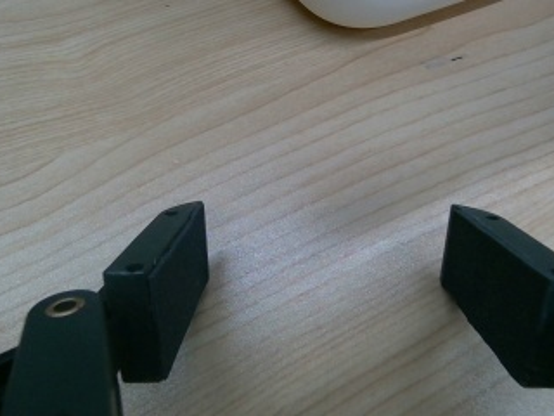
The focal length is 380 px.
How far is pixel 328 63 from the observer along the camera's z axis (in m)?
0.15

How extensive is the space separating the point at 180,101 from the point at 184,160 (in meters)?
0.03

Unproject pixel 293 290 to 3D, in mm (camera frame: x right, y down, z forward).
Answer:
(5, 23, 104)

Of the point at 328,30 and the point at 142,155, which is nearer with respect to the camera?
the point at 142,155

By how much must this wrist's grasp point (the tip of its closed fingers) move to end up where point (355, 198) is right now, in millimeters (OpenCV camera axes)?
(12, -11, 5)

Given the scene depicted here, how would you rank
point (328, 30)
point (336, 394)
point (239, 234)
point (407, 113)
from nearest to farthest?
point (336, 394), point (239, 234), point (407, 113), point (328, 30)

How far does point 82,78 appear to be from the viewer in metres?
0.15

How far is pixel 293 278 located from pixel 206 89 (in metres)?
0.08

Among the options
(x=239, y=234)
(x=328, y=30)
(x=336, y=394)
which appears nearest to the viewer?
(x=336, y=394)

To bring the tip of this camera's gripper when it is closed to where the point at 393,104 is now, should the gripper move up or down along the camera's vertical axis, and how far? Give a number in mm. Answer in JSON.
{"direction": "up", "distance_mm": 46}

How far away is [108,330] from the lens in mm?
63

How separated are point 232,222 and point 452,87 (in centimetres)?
9.9

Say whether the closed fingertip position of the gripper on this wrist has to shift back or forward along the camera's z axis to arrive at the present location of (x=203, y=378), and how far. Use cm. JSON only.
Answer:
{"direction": "back", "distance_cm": 1.9}

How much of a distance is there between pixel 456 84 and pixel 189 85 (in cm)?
10.2

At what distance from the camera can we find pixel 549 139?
0.419 ft

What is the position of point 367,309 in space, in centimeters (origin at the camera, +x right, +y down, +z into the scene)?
(2.5, 2.8, 10.1)

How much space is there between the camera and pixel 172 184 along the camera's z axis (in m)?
0.12

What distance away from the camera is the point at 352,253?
0.11m

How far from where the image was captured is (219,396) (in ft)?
0.30

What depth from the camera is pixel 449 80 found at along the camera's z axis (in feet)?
0.47

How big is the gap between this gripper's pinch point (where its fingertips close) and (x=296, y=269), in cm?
1.4

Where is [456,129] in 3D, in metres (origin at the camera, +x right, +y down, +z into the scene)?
(0.064, -0.028, 0.131)

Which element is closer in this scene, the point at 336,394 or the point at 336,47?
the point at 336,394

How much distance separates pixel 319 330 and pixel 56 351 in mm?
63

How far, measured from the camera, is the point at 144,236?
0.08 m

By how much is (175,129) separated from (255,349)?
0.260 ft
